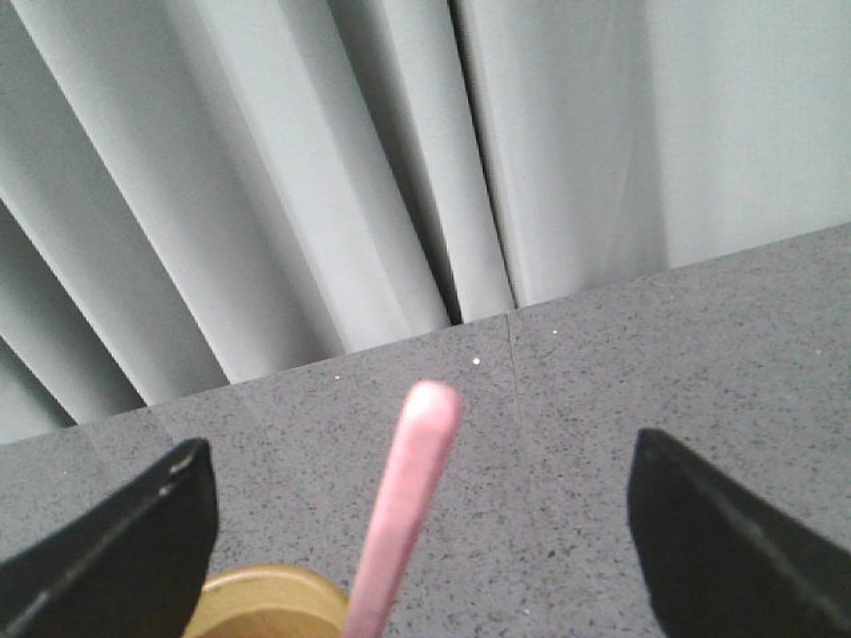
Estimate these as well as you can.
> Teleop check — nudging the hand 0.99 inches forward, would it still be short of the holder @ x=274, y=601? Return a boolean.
true
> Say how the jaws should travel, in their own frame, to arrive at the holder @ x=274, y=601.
Move the gripper 1.7 inches to the left, 2.6 inches down and 1.6 inches forward.
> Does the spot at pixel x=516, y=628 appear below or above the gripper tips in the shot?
In the shot, the spot at pixel x=516, y=628 is below the gripper tips.
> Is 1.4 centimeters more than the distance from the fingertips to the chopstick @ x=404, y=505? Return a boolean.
false
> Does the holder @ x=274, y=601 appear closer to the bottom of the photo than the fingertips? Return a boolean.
True.
